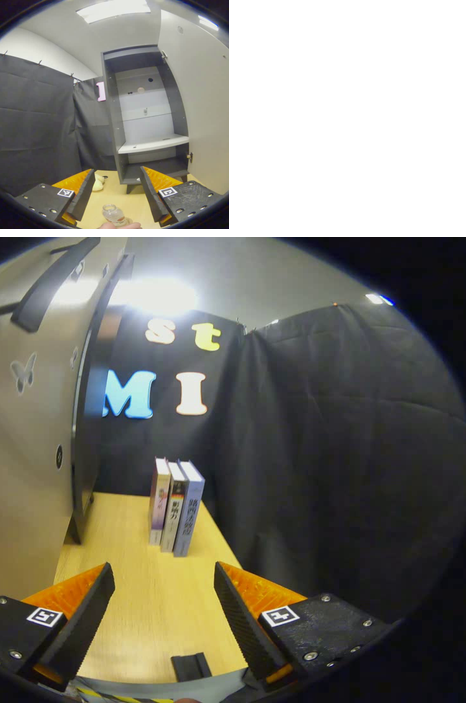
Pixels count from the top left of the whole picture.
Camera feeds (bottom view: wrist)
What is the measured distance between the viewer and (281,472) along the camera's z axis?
0.896 meters

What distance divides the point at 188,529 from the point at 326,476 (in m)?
0.569

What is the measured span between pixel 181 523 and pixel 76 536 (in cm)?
27.7

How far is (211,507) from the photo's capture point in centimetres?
107.6

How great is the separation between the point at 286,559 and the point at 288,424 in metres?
0.657

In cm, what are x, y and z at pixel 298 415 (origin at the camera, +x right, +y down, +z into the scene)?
(30.1, -26.1, 85.3)

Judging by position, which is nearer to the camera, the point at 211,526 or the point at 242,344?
the point at 211,526

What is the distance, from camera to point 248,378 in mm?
1033

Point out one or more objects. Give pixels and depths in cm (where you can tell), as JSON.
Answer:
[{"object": "dark bar handle", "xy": [53, 282]}, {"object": "black cloth wall", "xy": [331, 451], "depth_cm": 73.7}]

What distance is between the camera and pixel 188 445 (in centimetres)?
99.4

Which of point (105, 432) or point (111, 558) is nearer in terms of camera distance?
point (111, 558)

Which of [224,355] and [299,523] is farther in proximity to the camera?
[224,355]

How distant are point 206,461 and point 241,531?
42.8 centimetres

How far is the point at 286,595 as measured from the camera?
95 mm

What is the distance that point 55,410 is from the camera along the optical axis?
0.191 m

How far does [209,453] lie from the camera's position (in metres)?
1.059

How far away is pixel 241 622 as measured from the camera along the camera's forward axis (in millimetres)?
80

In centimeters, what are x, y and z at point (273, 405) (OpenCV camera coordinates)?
(21.3, -33.8, 93.9)
